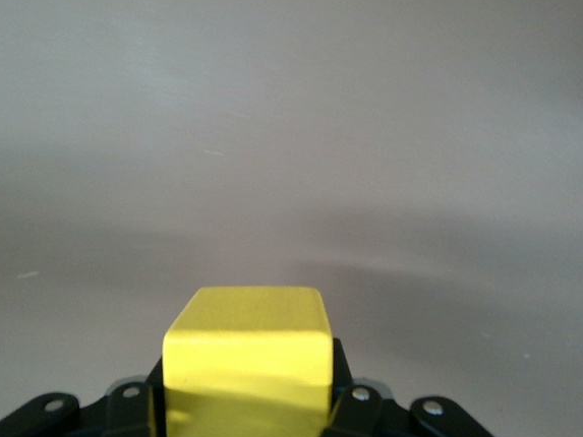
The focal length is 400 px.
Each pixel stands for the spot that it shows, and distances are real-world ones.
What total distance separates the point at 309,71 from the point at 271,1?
56 millimetres

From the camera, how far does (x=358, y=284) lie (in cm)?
31.5

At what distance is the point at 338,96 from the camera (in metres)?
0.288

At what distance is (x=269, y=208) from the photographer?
1.009ft

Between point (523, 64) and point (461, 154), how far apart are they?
74 millimetres

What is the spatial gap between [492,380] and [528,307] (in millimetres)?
68

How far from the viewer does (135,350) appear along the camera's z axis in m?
0.340

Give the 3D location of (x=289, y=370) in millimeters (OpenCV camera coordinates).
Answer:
(-1, 48, 124)

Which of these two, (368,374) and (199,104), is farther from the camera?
(368,374)

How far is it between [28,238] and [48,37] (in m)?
0.162

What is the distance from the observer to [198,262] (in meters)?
0.320

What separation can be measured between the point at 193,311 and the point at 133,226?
0.199 meters

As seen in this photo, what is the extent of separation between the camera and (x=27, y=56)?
29.5cm

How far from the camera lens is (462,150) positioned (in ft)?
0.953

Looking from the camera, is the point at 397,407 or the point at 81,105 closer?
the point at 397,407

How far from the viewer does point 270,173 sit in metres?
0.302

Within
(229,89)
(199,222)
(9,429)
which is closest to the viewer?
(9,429)

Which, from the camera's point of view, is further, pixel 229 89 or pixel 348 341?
pixel 348 341

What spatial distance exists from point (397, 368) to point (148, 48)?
1.052 ft

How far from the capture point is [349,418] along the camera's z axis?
104 mm

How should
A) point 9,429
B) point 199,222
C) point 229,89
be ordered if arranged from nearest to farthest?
point 9,429 < point 229,89 < point 199,222

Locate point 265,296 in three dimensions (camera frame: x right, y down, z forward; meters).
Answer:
(-0.011, 0.032, 0.164)

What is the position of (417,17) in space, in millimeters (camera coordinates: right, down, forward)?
(88, -141, 274)
